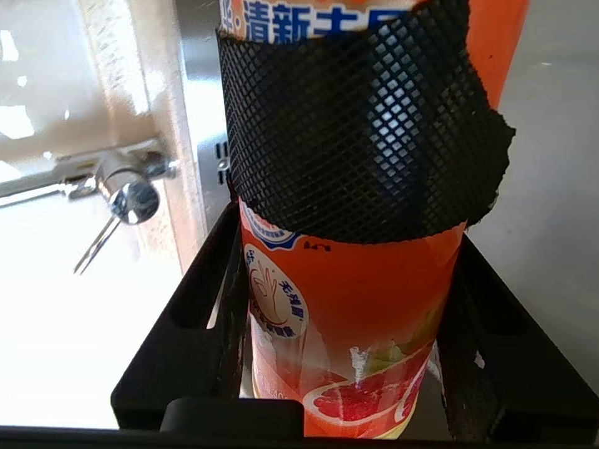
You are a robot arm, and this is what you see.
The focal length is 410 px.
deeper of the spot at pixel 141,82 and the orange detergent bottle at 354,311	the spot at pixel 141,82
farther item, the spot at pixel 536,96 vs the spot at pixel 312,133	the spot at pixel 536,96
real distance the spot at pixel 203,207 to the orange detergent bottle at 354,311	393 mm
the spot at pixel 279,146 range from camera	72 mm
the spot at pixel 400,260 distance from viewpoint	80 mm
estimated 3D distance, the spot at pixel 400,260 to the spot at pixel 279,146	32 mm
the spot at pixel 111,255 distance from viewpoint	534 mm
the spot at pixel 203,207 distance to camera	459 mm
